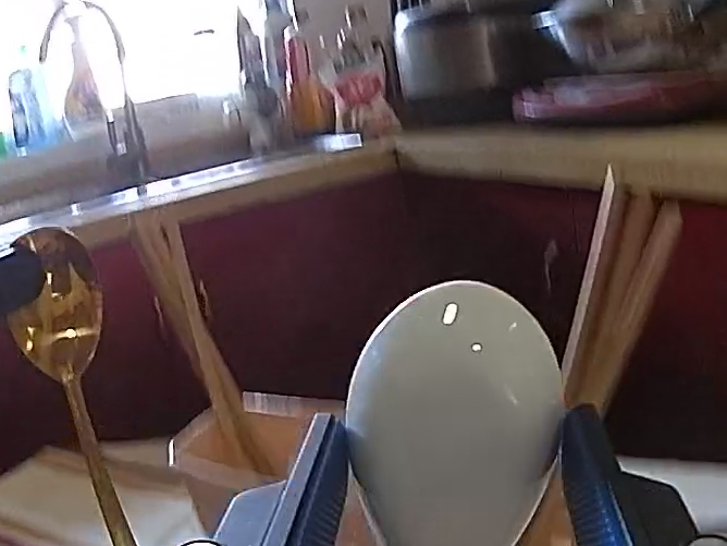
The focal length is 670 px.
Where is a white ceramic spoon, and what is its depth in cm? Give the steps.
Location: (455, 388)
Endpoints: (364, 500), (549, 478)
Span in pixels = sqrt((549 - 364)**2 + (500 - 478)**2) = 186 px
Actual span ~ 3.4 cm
Distance from the camera = focal length * actual span / span in pixels = 670 * 3.4 / 186 = 12.2 cm
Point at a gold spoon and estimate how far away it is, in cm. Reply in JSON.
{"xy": [56, 329], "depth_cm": 19.7}
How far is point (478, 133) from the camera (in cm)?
100.7
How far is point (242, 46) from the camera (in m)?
1.374
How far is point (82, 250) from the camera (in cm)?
20.4
